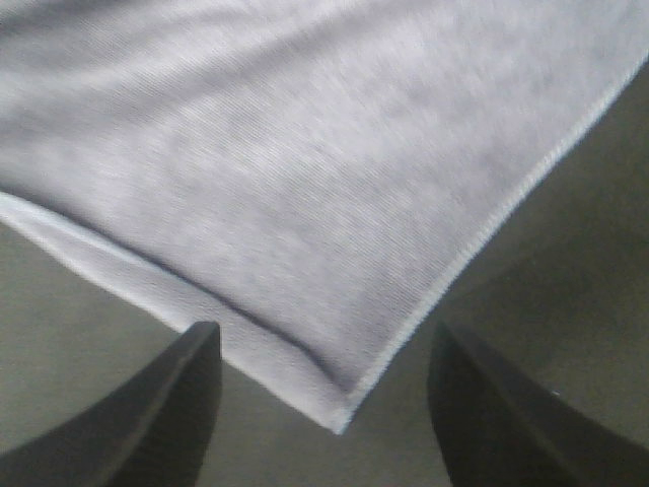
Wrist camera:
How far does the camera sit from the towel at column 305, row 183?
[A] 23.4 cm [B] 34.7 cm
[A] 23.4 cm
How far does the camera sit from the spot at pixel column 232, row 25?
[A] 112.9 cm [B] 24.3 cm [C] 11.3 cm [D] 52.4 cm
[B] 24.3 cm
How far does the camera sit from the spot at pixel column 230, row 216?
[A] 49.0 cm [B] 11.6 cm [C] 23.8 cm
[C] 23.8 cm
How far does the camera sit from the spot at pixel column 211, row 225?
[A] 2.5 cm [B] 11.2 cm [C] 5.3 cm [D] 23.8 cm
[D] 23.8 cm
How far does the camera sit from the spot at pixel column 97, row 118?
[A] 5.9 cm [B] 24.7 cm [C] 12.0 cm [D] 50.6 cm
[B] 24.7 cm
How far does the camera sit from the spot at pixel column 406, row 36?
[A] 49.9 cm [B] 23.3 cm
[B] 23.3 cm
